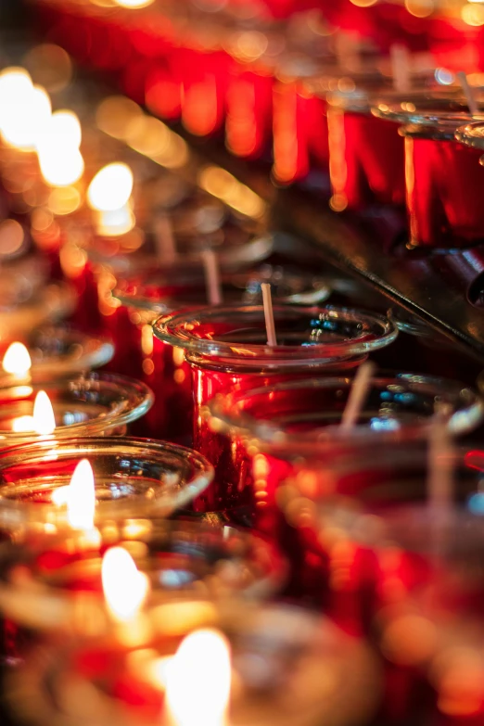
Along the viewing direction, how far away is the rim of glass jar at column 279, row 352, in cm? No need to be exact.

49

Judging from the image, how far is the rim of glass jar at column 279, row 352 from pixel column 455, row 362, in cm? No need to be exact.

6

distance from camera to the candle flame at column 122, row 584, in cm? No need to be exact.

40

